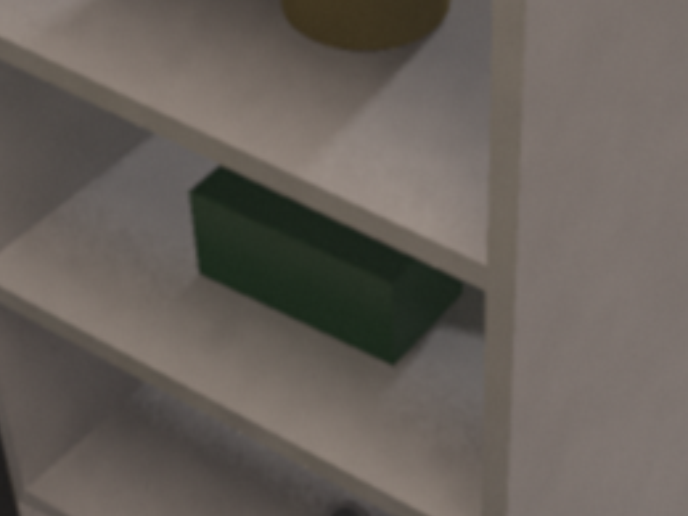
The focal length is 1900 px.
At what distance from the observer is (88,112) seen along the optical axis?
787 mm

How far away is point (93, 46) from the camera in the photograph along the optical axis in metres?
0.654

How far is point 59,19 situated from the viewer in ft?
2.184

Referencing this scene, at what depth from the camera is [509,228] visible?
1.807 ft

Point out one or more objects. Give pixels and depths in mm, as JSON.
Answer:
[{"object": "box", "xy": [316, 265], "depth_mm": 712}]

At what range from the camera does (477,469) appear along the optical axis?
682 millimetres

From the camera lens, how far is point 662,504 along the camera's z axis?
30.93 inches
